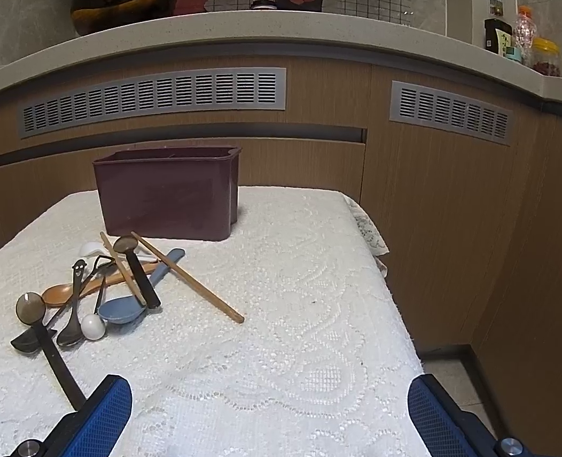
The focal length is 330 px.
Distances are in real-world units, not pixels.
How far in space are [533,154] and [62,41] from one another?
1.491 m

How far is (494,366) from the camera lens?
0.685m

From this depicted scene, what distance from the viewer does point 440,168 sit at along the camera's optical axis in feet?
2.003

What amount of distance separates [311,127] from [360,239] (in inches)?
10.51

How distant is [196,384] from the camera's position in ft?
0.650

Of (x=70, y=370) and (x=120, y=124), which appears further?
(x=120, y=124)

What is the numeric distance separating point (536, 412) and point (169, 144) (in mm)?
975

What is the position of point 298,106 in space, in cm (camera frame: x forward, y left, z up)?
(57.1, -3.3, 22.3)

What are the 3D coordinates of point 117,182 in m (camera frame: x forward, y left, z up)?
(0.380, 0.206, 0.064)

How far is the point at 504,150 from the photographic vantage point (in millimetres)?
586

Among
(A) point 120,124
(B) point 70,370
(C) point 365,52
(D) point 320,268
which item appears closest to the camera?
(B) point 70,370

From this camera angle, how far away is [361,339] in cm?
25.0

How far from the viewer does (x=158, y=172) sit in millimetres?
372

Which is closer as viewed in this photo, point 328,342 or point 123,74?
point 328,342

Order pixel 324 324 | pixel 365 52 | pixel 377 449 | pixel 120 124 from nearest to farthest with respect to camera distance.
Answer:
pixel 377 449, pixel 324 324, pixel 365 52, pixel 120 124

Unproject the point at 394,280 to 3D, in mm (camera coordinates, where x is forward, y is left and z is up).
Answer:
(715, -261, -114)

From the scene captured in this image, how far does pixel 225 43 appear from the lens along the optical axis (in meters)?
0.522

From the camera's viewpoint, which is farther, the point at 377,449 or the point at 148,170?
the point at 148,170

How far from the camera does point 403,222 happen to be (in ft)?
2.155

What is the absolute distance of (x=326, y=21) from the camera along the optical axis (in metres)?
0.485

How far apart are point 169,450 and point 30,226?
0.495 meters

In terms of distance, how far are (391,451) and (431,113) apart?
59.3 centimetres

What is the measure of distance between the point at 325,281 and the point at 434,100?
460mm
